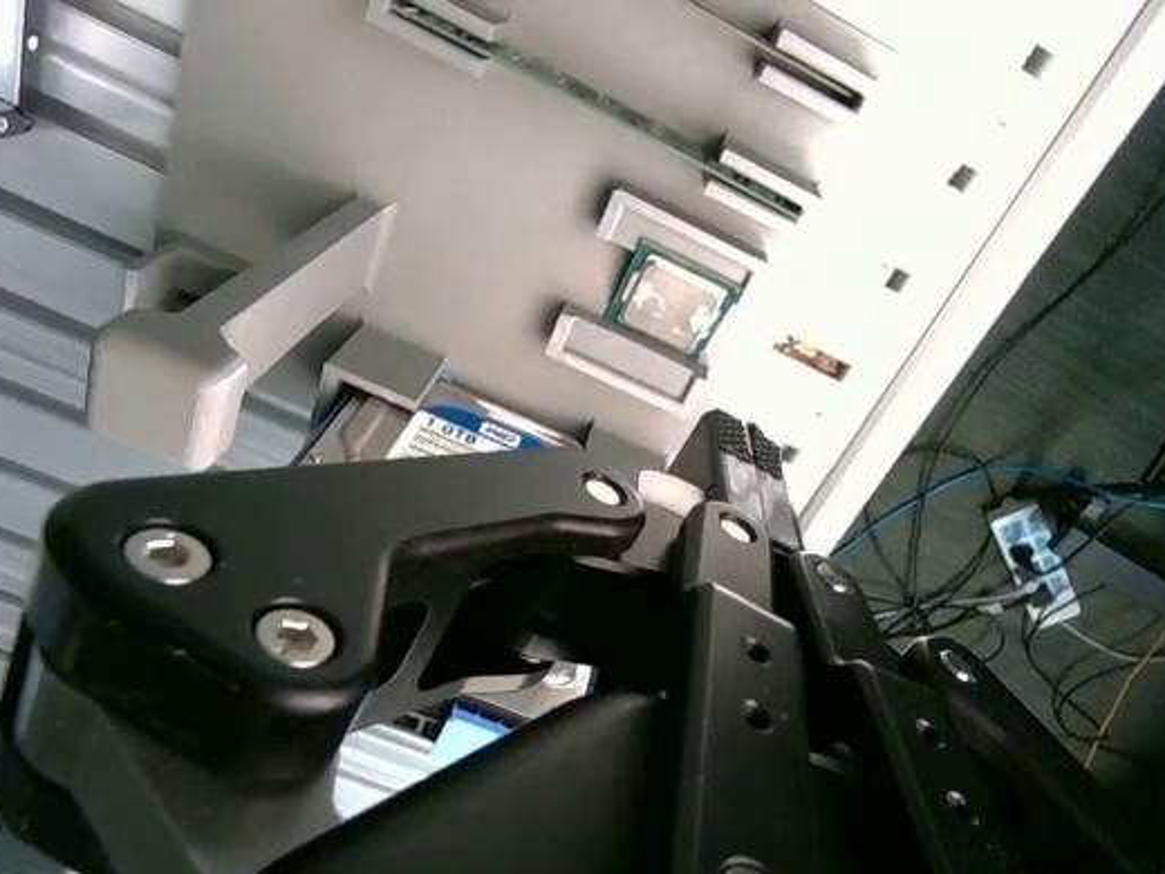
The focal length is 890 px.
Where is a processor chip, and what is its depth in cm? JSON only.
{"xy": [670, 301], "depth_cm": 31.1}
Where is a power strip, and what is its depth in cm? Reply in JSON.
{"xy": [1020, 525], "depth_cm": 130.4}
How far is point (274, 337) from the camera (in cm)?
24.3
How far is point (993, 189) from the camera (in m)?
0.304
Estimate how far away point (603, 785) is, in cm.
7.7
